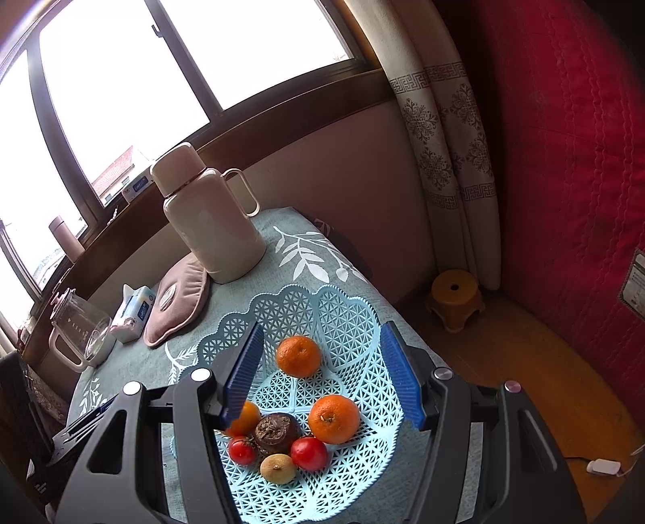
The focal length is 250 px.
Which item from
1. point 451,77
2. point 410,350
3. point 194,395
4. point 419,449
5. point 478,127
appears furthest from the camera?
point 478,127

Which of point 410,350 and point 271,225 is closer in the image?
point 410,350

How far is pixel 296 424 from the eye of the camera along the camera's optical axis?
6.71 inches

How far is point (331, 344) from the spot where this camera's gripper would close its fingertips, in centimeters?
10.2

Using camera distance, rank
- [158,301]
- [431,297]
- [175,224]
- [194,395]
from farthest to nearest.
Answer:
[431,297], [158,301], [175,224], [194,395]

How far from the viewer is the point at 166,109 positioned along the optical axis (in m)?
0.545

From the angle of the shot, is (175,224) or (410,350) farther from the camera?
(175,224)

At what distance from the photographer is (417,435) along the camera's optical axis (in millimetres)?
136

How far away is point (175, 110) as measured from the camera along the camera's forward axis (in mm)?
560

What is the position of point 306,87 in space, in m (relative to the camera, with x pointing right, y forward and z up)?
(-0.041, 0.644, 0.563)

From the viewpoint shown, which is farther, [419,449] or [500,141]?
[500,141]

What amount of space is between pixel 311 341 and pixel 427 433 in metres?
0.127

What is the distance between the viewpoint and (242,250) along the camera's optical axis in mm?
408

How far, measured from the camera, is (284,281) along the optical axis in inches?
13.36

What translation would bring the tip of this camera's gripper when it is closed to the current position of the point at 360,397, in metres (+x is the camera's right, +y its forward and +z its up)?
(0.032, 0.049, -0.071)

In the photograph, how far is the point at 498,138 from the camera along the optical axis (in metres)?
0.561

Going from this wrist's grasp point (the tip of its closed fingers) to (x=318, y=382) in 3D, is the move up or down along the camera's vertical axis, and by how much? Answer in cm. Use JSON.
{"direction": "down", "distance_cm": 7.2}

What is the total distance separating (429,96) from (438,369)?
721 mm

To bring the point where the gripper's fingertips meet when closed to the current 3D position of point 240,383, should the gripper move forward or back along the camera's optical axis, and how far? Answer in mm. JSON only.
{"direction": "back", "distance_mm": 45}

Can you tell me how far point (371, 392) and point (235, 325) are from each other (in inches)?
6.19

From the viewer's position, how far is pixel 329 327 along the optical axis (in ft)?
0.744

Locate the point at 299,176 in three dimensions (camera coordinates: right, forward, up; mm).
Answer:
(-58, 664, 247)

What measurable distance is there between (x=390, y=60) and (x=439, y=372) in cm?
77.1

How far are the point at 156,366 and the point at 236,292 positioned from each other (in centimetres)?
19.3

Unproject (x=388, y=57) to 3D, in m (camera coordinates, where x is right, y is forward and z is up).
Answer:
(0.195, 0.501, 0.590)

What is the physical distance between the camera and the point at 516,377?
594mm

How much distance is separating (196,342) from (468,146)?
83.4 cm
